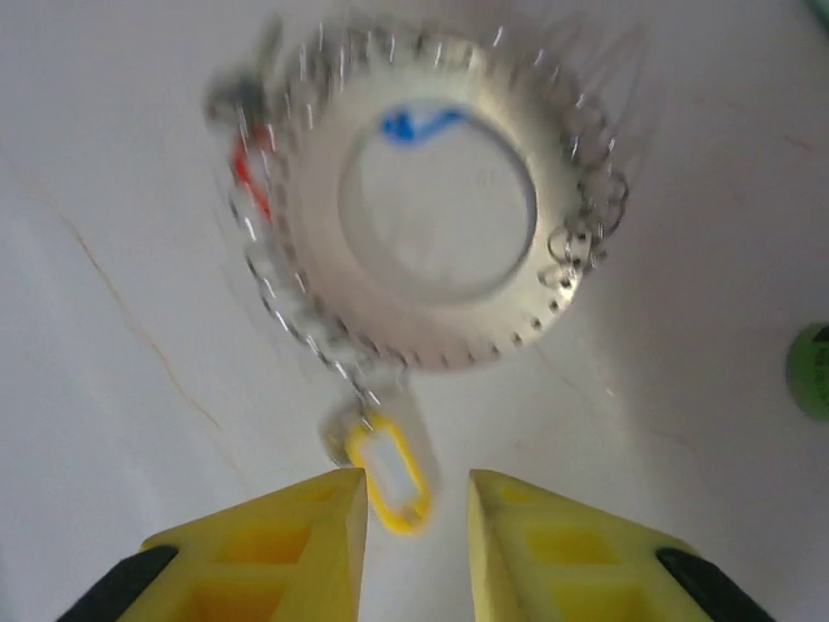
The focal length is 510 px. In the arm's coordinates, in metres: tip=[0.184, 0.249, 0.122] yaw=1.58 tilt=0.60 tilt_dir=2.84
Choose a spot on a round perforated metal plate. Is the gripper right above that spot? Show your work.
Round perforated metal plate: at (499, 91)
Going straight down, the gripper lands at: (360, 423)
Offset right in the picture ~ 0.060 m
Offset up in the picture ~ 0.146 m
Picture right, in the arm's axes = (cos(yaw), sin(yaw)) = (cos(1.58), sin(1.58)) = (-0.009, 1.000)
Picture up, in the arm's axes = (-sin(yaw), cos(yaw)) = (-1.000, -0.009)
Move = offset right * picture right + offset up * picture up = 0.060 * (-0.009, 1.000) + 0.146 * (-1.000, -0.009) = (-0.147, 0.059) m
New position = tip + move = (0.184, 0.249) + (-0.147, 0.059) = (0.037, 0.308) m
Distance to move = sqrt((-0.147)**2 + 0.059**2) = 0.158 m
Lined up (within 0.02 m)? 0.158 >= 0.02, so no
